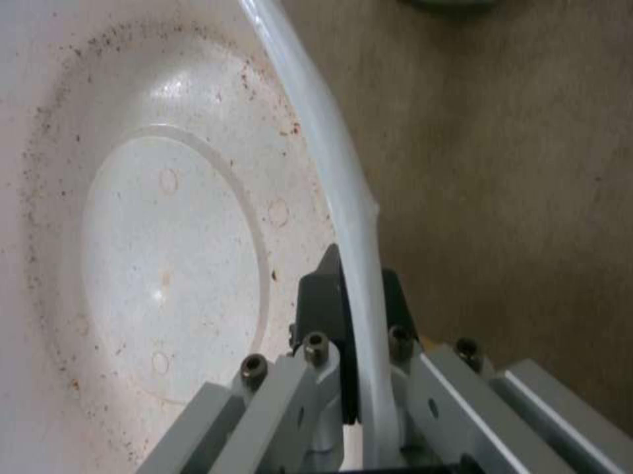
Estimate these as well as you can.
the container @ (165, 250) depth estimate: 18 centimeters
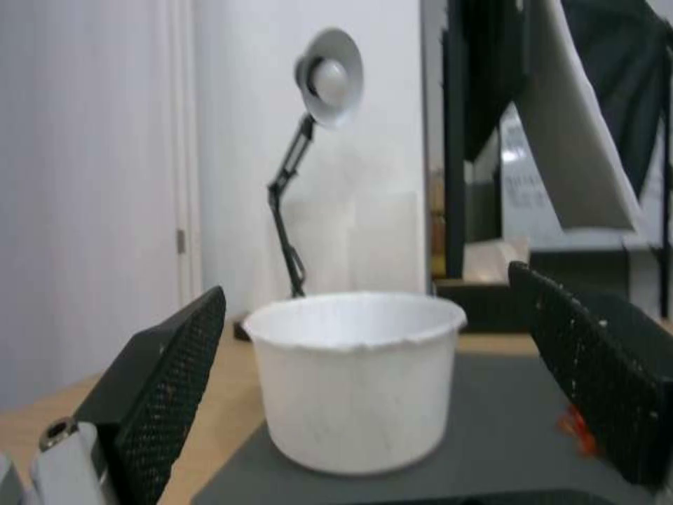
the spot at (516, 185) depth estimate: 229 centimeters
